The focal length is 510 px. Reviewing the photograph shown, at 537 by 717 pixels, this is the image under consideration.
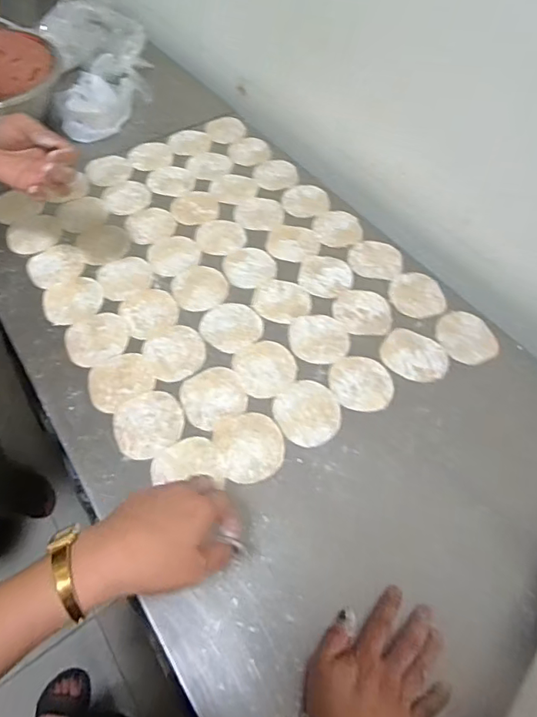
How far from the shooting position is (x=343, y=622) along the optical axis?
574 millimetres

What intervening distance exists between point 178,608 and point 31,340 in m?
0.356

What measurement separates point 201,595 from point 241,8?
39.73 inches

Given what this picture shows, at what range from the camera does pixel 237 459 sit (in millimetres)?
633

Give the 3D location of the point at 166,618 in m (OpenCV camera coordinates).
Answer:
(-0.106, 0.244, 0.550)

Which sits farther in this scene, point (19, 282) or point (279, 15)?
point (279, 15)

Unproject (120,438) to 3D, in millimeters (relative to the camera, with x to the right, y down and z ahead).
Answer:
(-181, 91, 622)

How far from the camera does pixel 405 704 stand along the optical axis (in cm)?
54.7

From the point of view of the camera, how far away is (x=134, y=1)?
1099 millimetres

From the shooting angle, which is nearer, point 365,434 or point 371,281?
point 365,434

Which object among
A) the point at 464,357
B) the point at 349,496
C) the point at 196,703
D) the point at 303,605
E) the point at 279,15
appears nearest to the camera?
the point at 196,703

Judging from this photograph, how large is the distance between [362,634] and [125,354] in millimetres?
388

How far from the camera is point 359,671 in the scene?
547mm

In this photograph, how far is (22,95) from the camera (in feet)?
2.527

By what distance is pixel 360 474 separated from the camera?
669 mm

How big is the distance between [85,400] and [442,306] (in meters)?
0.520

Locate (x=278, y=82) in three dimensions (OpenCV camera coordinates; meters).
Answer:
(0.021, -0.555, 0.956)

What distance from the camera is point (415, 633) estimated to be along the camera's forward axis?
57.6 centimetres

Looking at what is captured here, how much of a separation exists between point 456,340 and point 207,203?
1.415 feet

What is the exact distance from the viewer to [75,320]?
679 mm

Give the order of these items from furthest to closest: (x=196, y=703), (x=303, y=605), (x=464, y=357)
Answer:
(x=464, y=357) > (x=303, y=605) > (x=196, y=703)

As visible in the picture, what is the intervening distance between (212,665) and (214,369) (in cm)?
30.5

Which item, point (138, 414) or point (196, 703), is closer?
point (196, 703)
